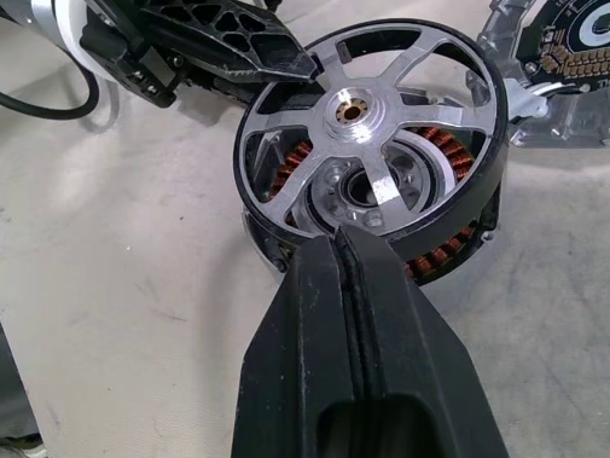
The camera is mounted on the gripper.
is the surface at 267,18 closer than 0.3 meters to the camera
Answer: yes
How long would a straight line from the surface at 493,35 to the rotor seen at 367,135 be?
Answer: 0.066 meters
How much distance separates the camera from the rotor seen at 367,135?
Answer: 0.136 meters
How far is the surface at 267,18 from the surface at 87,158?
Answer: 0.137 meters
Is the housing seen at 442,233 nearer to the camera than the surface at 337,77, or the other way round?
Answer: the housing seen at 442,233
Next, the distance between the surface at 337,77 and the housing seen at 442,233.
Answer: 0.059 meters
